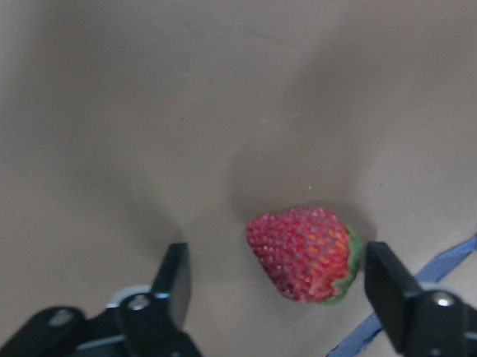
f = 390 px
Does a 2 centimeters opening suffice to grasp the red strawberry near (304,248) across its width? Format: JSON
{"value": false}
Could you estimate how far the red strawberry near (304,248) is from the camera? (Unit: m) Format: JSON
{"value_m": 0.122}
